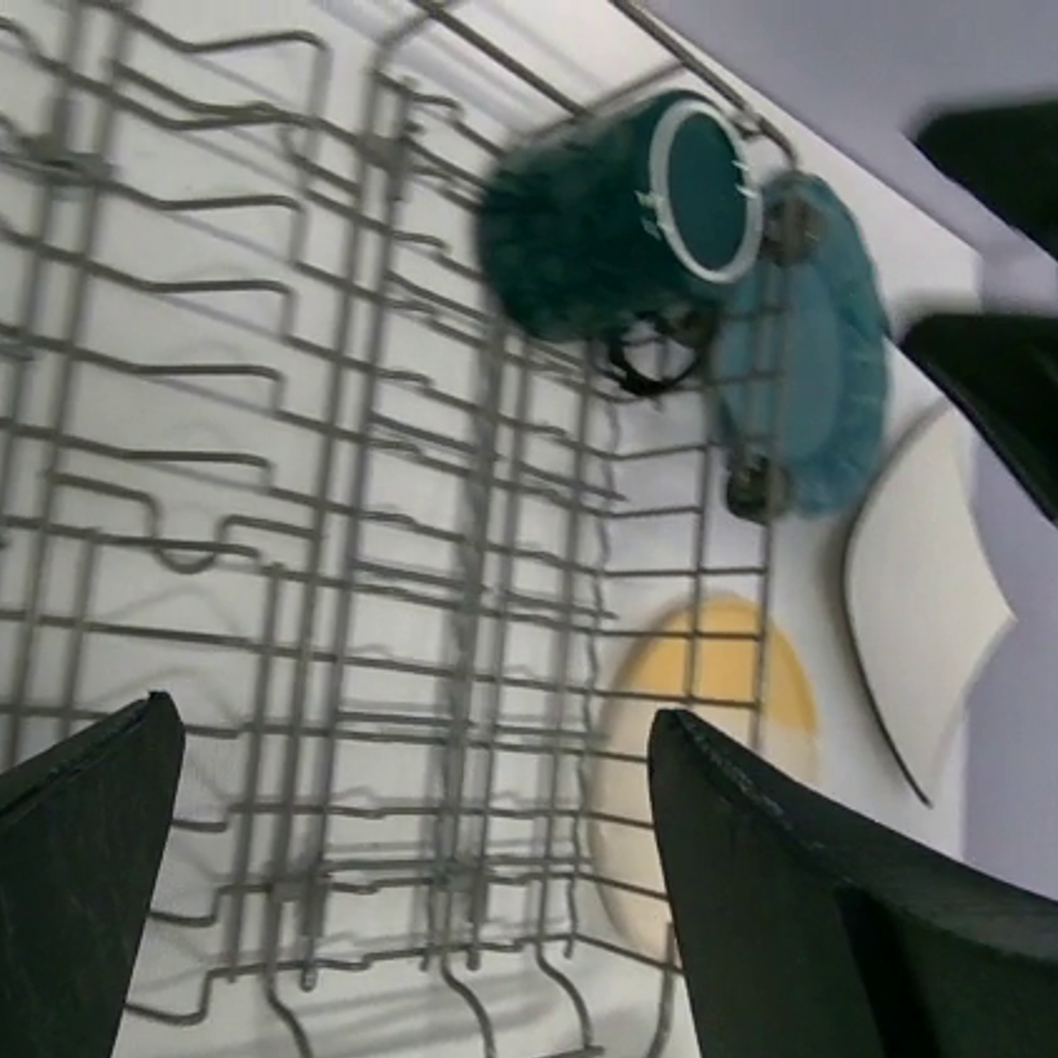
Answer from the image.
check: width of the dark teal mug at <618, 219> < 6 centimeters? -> No.
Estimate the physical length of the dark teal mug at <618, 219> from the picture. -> Roughly 11.6 centimeters.
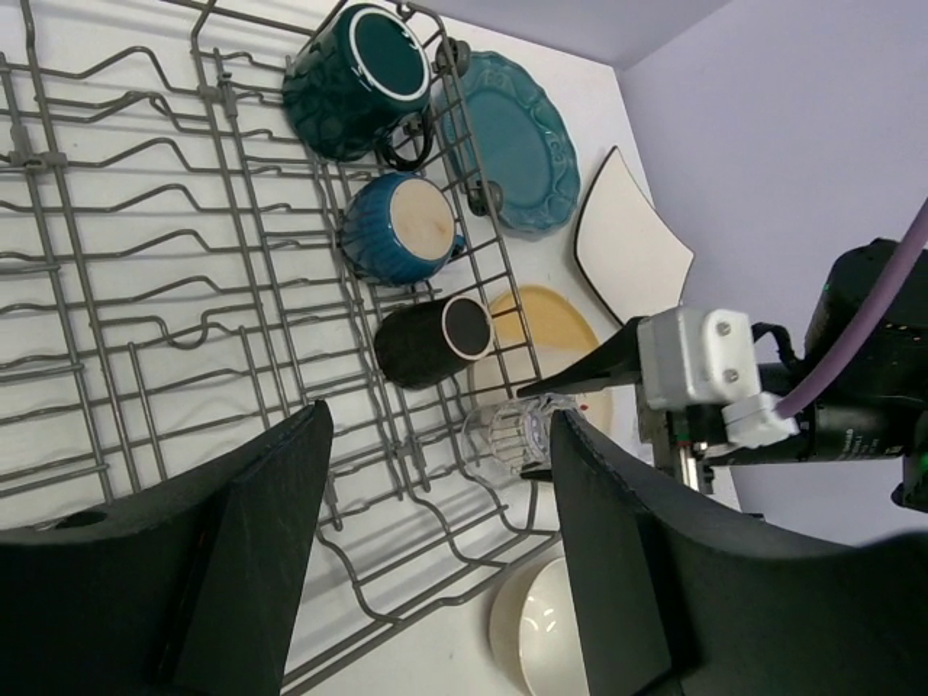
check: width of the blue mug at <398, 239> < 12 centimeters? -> Yes.
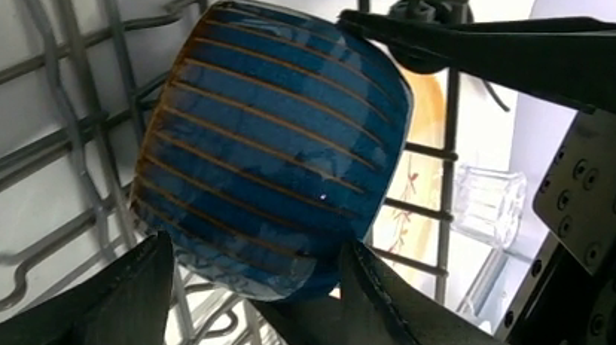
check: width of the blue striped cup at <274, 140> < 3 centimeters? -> No.
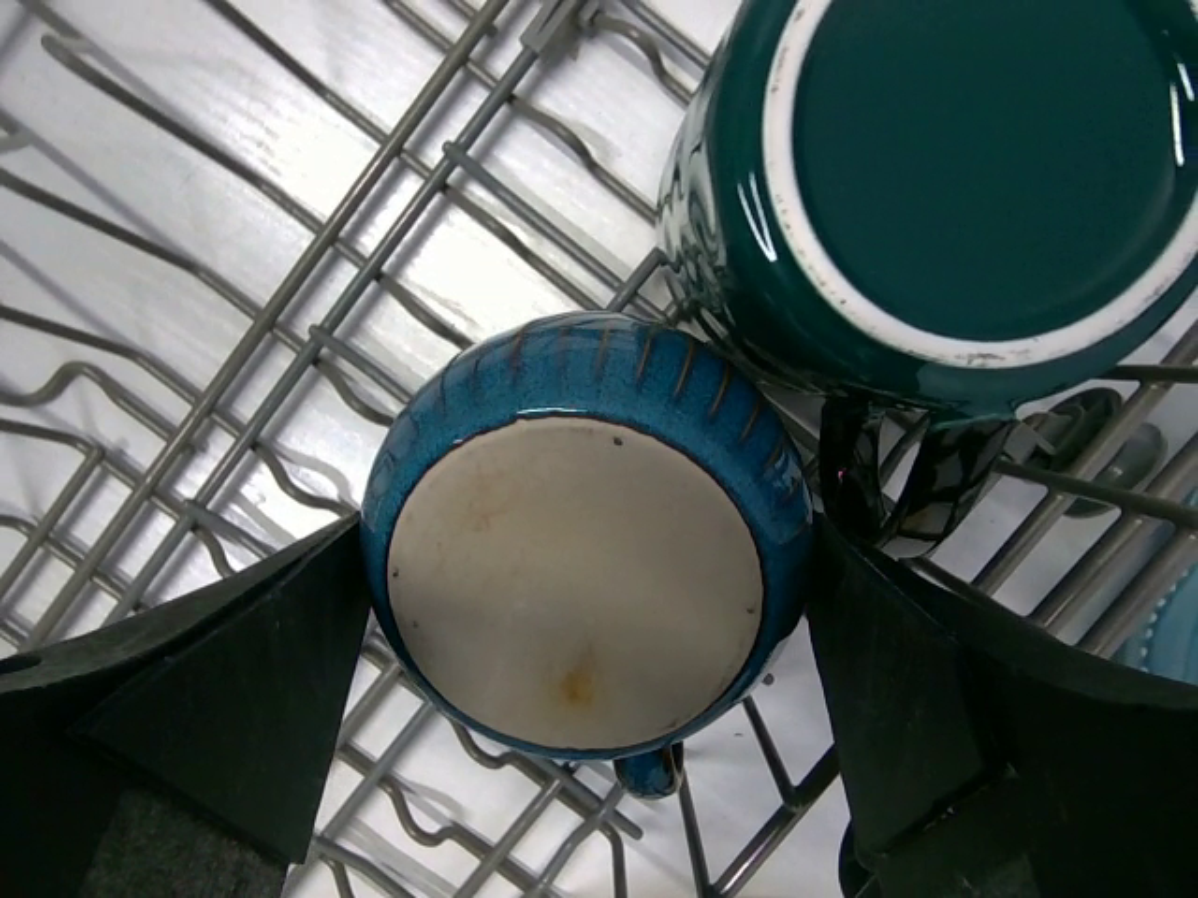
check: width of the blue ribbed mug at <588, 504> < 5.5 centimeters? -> No.
